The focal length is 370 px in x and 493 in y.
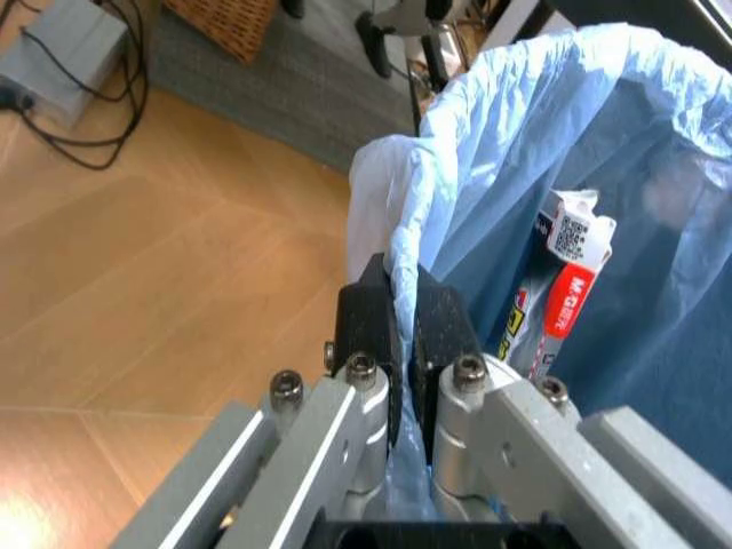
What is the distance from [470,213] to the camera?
0.580 ft

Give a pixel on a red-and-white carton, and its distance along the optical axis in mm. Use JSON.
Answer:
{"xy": [566, 287], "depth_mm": 192}

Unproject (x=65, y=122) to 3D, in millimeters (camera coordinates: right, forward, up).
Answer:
(-608, 757, 236)

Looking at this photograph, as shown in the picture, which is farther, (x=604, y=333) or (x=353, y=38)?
(x=353, y=38)

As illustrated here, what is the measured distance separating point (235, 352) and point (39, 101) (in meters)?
0.537

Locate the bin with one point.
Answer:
[458,159]

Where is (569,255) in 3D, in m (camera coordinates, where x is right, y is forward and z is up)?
(0.107, 0.187, 0.008)

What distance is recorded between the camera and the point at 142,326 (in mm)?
705

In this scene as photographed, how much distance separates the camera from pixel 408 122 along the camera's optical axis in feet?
3.943

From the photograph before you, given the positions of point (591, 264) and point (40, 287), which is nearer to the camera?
point (591, 264)

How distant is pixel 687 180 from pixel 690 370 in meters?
0.077

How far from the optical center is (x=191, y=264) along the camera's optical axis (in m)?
0.793

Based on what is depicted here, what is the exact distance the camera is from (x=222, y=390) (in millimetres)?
732

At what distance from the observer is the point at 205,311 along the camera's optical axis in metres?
0.774

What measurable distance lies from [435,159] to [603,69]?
0.089 m

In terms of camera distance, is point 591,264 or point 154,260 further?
point 154,260

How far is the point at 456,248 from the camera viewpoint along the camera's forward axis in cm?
19.1

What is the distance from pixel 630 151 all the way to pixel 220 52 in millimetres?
944

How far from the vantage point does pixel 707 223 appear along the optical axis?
171 millimetres
